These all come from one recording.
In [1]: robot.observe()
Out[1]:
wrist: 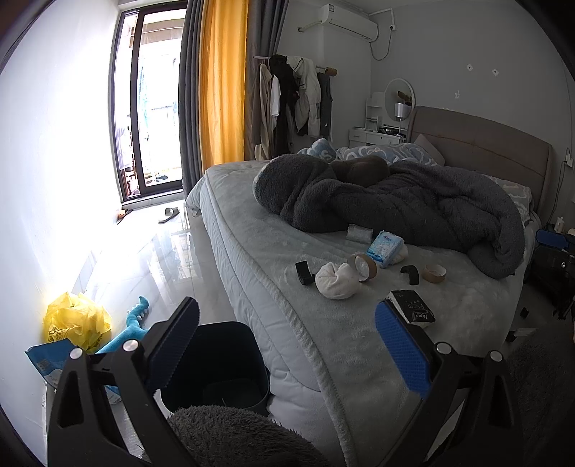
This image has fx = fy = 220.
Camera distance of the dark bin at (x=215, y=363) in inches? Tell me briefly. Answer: About 20.0 inches from the camera.
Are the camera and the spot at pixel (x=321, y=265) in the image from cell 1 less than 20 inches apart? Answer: Yes.
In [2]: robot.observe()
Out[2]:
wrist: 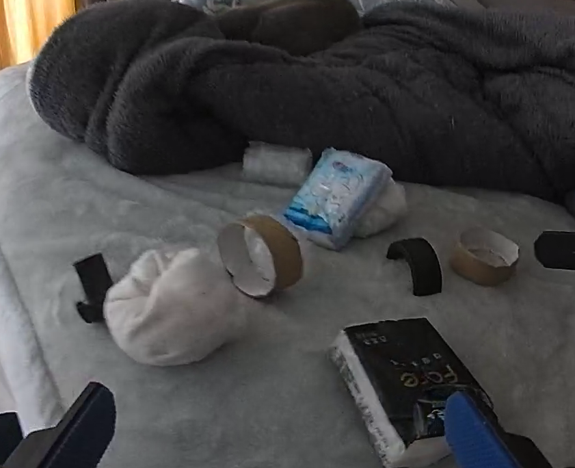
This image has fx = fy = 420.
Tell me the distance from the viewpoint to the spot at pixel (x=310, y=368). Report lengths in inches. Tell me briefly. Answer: Somewhere near 7.8 inches.
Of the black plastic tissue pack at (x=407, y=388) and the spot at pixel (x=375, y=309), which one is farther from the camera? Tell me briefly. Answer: The spot at pixel (x=375, y=309), by depth.
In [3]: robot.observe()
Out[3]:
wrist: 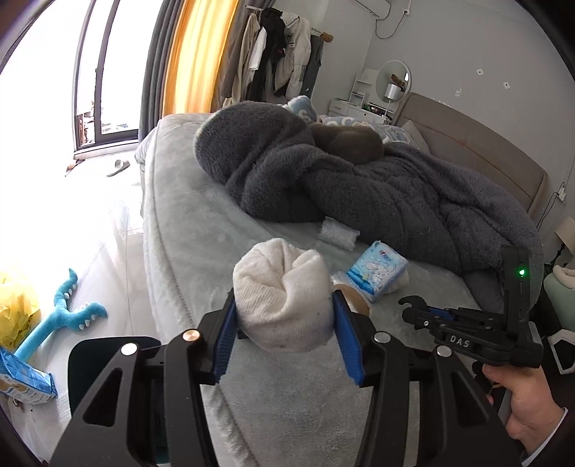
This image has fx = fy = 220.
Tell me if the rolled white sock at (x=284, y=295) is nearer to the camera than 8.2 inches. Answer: Yes.
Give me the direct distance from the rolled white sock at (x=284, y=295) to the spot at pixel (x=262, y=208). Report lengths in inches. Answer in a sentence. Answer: I'd say 9.4 inches.
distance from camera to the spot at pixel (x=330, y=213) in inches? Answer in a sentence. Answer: That's 13.5 inches.
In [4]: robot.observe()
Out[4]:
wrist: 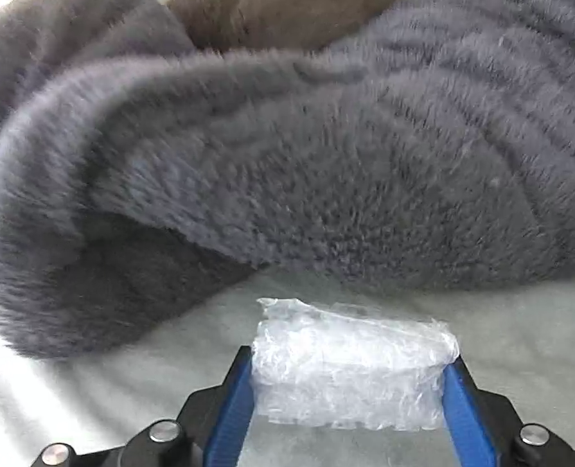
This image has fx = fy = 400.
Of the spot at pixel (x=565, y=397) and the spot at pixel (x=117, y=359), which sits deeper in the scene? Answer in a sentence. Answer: The spot at pixel (x=117, y=359) is deeper.
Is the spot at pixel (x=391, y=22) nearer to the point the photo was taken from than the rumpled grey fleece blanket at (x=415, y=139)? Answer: No.
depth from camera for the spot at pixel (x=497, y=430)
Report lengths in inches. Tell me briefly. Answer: 2.7 inches or so.
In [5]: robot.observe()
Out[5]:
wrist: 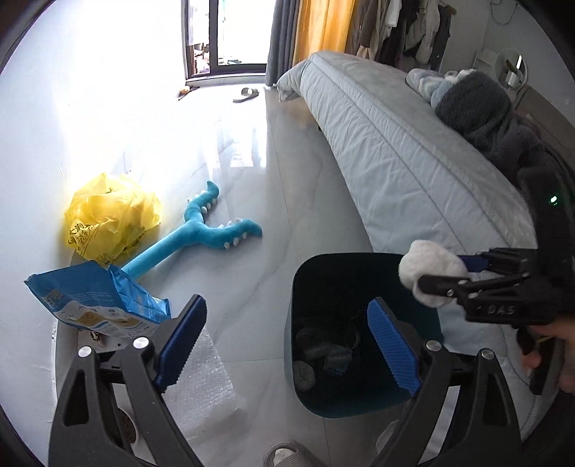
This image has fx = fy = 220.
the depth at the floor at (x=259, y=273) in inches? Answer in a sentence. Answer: It's roughly 23.0 inches from the lens.
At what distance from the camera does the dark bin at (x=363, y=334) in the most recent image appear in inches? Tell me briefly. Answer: 18.9 inches.
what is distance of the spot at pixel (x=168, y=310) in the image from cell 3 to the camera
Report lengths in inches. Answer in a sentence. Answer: It's 8.3 inches away.
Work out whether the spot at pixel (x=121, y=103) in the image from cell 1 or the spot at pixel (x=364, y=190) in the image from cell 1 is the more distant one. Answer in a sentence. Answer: It's the spot at pixel (x=121, y=103) in the image from cell 1.
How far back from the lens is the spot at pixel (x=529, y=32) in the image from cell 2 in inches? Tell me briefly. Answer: Maybe 15.0 inches.
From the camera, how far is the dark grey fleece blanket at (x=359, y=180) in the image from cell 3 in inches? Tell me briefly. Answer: About 13.3 inches.
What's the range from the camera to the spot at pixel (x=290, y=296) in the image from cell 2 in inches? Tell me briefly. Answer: Looks like 9.6 inches.
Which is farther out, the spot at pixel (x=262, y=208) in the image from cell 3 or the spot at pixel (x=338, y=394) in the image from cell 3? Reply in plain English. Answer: The spot at pixel (x=262, y=208) in the image from cell 3, I'd say.
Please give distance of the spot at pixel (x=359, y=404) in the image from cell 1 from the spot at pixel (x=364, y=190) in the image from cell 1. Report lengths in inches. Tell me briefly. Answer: Best guess: 18.9 inches.
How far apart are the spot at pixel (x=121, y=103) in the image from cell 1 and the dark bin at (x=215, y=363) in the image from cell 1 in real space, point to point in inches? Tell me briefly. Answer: roughly 95.2 inches
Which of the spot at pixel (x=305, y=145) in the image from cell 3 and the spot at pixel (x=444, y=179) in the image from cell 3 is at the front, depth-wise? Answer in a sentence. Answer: It looks like the spot at pixel (x=305, y=145) in the image from cell 3 is nearer.
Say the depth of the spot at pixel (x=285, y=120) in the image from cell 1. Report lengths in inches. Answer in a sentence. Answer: The depth is 70.2 inches.
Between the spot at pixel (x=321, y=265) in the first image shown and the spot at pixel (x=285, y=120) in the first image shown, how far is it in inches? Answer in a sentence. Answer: It's about 69.9 inches.
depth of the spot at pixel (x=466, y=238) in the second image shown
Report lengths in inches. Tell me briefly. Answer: 11.5 inches from the camera.
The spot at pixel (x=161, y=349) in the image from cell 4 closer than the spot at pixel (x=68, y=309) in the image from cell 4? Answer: No.
